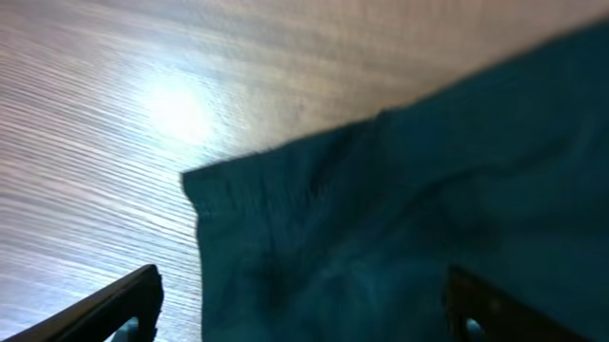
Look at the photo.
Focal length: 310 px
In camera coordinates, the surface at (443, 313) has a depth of 7.5 inches.
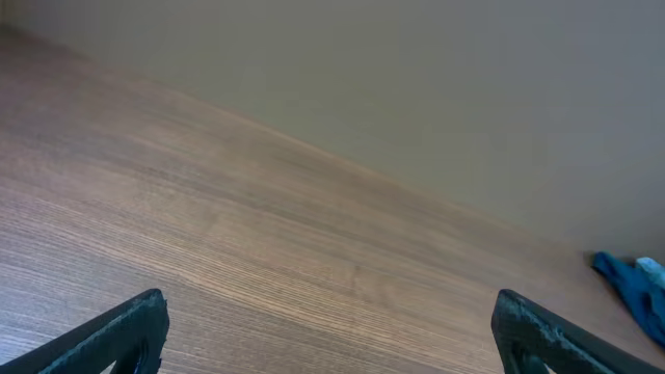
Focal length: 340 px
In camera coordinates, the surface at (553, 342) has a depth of 2.8 inches.
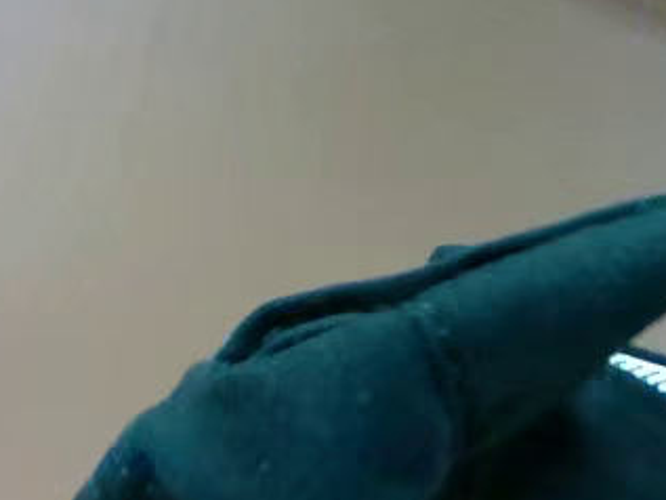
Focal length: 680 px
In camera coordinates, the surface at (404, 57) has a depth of 23.8 inches.
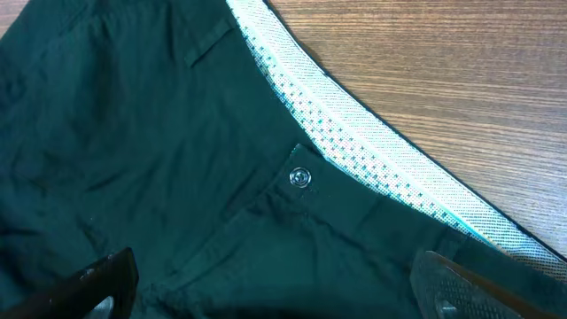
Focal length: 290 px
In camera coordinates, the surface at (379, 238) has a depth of 8.1 inches.
